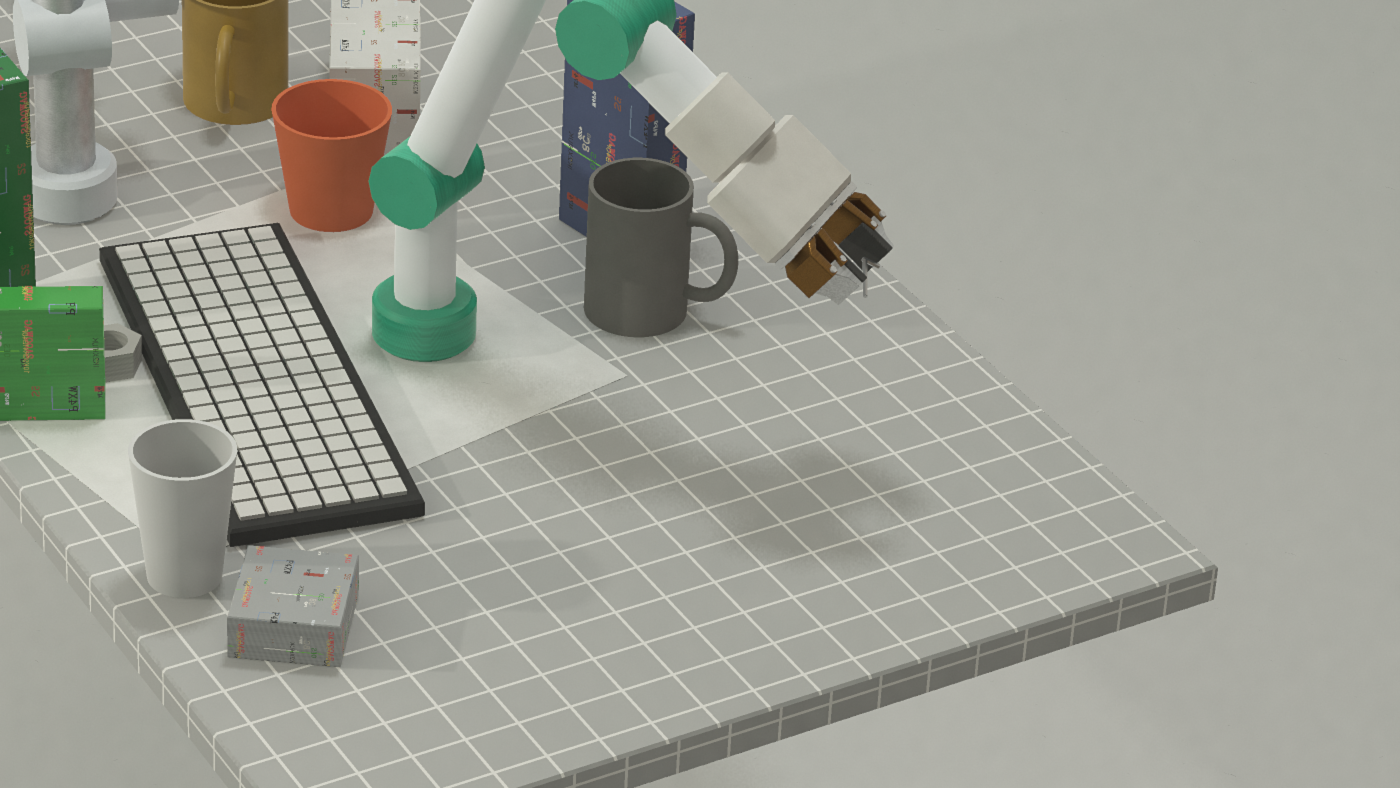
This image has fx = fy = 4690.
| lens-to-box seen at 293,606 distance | 2.90m |
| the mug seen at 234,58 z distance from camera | 3.42m |
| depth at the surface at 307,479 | 3.04m |
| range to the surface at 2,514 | 4.22m |
